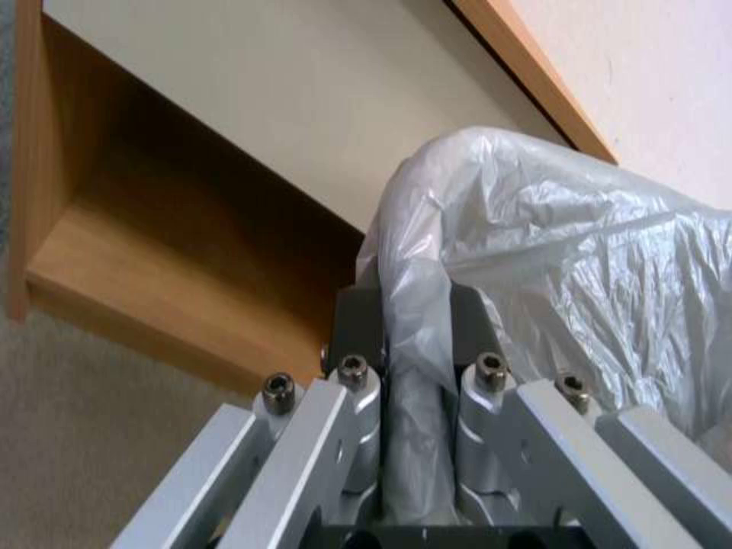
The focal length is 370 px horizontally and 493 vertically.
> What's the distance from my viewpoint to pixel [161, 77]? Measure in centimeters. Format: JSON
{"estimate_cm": 25.0}
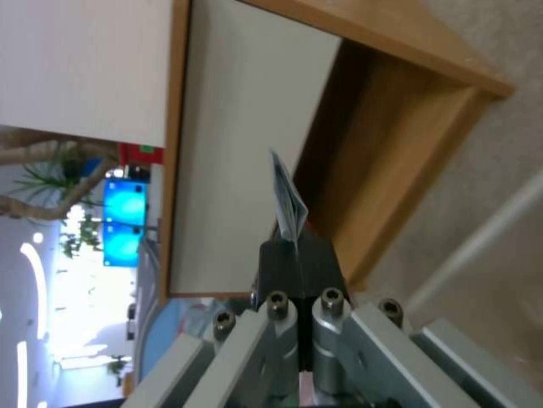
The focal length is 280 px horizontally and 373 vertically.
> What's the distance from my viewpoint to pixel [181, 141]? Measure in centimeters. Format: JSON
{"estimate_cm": 31.0}
